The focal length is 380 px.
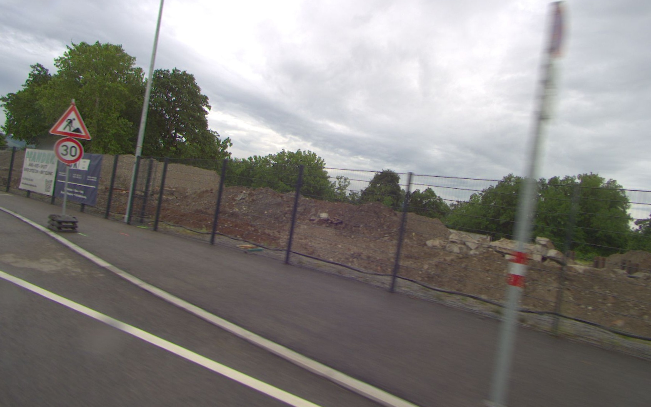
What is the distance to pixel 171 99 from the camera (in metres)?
66.6

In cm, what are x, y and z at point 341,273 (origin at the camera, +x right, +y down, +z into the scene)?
(35, 143, 800)

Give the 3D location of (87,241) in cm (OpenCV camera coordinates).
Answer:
(-491, 76, 785)

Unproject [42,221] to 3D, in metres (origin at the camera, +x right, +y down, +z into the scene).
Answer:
(-7.57, 0.46, 10.19)

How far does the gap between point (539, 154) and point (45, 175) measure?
708 inches

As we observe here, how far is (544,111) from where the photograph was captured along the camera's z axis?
9.82 ft

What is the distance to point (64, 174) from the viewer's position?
1460cm

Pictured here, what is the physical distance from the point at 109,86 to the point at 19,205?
50.4 m

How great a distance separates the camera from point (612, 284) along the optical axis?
1339 centimetres

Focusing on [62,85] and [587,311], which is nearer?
[587,311]

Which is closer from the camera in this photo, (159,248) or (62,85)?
(159,248)

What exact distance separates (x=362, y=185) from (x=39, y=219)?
30.3 ft

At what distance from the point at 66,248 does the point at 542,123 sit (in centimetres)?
800

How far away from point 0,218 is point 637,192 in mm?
13500

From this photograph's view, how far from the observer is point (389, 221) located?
2391 cm

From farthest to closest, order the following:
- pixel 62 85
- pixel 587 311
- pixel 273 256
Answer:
pixel 62 85, pixel 587 311, pixel 273 256

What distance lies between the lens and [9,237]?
768 centimetres

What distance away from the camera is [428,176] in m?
6.49

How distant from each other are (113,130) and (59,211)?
51.7 meters

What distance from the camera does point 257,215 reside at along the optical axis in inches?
1030

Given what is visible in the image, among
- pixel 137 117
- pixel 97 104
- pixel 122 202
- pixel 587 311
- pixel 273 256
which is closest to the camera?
pixel 273 256

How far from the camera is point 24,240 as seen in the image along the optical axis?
24.4 feet
